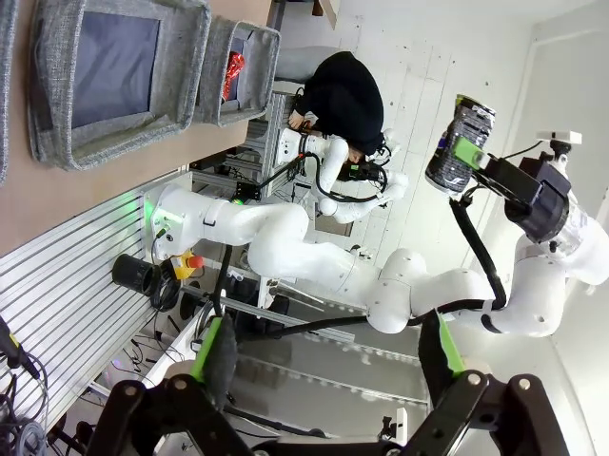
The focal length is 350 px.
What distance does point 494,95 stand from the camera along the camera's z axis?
2972 mm

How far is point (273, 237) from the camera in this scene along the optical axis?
30.82 inches

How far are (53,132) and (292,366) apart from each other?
126.93 inches

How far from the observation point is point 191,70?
0.502 metres

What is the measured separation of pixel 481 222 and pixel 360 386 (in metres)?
2.121

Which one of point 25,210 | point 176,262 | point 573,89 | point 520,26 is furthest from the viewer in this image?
point 520,26

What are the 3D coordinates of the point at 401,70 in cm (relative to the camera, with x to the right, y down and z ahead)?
(94.6, -165.4, 314.7)

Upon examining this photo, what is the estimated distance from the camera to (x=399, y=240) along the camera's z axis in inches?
148.21

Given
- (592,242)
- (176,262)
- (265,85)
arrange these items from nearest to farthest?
1. (592,242)
2. (265,85)
3. (176,262)

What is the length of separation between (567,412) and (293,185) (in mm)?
2365

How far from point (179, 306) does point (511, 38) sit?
414.2cm

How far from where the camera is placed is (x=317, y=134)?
79.46 inches

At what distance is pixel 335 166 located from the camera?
196.4 centimetres

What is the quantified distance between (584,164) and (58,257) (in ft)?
8.835

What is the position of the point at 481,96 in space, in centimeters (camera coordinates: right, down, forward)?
(177.2, -139.8, 301.0)

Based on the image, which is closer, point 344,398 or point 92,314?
point 92,314

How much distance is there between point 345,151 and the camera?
6.425 ft

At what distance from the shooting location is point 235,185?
209.9cm

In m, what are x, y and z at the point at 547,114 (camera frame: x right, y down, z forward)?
(2.076, -1.033, 2.348)

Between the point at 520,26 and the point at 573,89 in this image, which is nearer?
the point at 573,89

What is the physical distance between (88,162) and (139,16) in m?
0.249

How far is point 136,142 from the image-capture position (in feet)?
1.369

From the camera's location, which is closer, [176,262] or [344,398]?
[176,262]
